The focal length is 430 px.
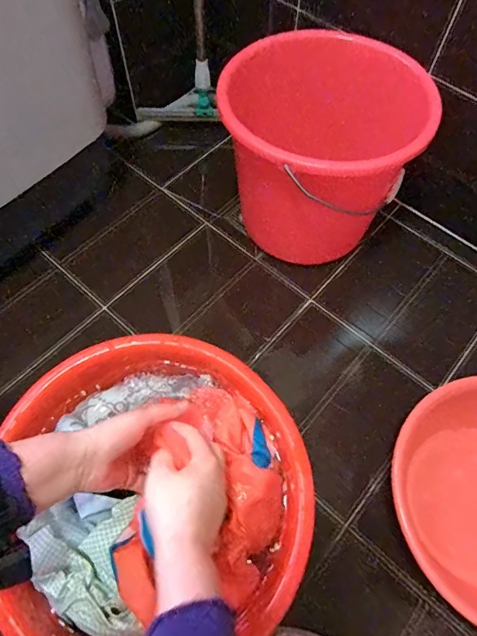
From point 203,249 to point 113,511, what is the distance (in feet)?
2.002

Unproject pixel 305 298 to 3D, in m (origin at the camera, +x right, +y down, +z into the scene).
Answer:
(0.140, -0.040, 0.897)

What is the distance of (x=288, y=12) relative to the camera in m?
0.881

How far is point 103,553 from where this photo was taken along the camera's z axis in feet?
1.469

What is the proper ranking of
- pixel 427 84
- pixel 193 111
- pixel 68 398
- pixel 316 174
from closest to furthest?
1. pixel 68 398
2. pixel 316 174
3. pixel 427 84
4. pixel 193 111

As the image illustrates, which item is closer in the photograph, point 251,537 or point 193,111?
point 251,537

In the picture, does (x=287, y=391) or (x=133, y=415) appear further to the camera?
(x=287, y=391)

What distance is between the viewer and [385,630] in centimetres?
66.0

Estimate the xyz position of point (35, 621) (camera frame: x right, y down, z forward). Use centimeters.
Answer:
(-19.3, 28.9, 41.0)

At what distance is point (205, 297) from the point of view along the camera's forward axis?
3.034ft

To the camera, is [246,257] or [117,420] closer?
[117,420]

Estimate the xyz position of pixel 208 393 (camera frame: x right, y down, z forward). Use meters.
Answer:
(-0.037, 0.093, 0.526)

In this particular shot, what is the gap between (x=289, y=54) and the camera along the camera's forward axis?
78.1cm

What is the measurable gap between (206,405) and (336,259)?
0.550 m

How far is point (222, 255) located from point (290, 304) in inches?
7.28

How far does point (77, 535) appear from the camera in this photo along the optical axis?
0.477 m

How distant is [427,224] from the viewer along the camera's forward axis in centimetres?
96.4

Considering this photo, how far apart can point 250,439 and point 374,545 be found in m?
0.369

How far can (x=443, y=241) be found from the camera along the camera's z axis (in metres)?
0.956

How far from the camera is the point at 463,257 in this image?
37.22 inches

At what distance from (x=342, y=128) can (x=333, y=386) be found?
1.613 ft

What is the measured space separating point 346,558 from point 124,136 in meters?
1.025

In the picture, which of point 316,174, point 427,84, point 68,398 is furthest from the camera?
point 427,84
